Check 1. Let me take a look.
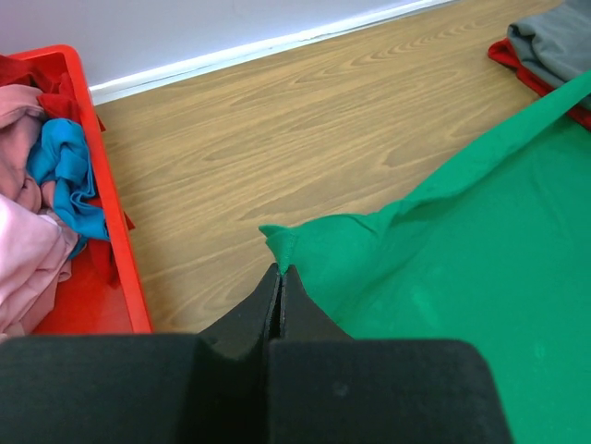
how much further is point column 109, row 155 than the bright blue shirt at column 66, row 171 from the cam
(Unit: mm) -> 116 mm.
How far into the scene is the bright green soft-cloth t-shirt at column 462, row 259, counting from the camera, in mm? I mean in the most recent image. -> 389 mm.
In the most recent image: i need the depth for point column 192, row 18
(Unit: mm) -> 467 mm.
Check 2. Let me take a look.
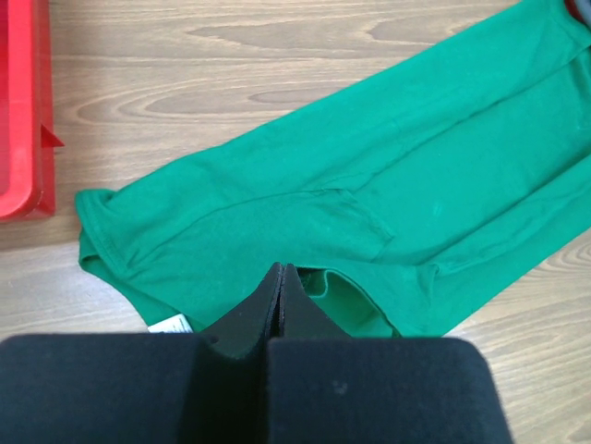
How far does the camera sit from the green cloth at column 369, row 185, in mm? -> 356 mm.
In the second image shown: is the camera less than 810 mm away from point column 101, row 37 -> Yes.
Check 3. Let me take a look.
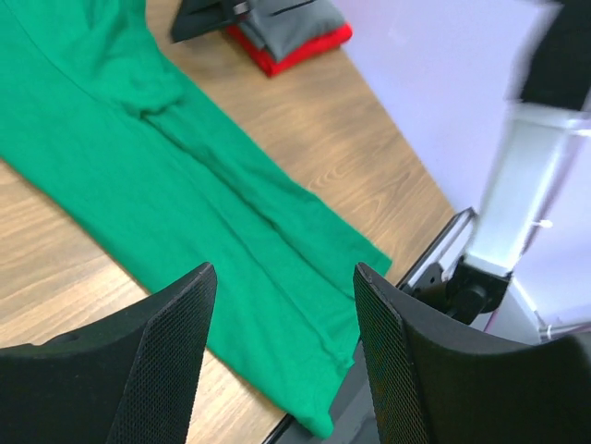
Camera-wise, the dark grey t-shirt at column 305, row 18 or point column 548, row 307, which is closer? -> The dark grey t-shirt at column 305, row 18.
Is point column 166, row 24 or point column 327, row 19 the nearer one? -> Point column 166, row 24.
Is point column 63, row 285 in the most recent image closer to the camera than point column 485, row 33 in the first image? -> Yes.
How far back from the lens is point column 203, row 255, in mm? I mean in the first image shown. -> 382 mm.
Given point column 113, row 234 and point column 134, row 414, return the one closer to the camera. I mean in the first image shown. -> Point column 134, row 414.
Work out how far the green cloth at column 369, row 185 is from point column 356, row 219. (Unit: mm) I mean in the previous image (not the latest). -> 38 mm.
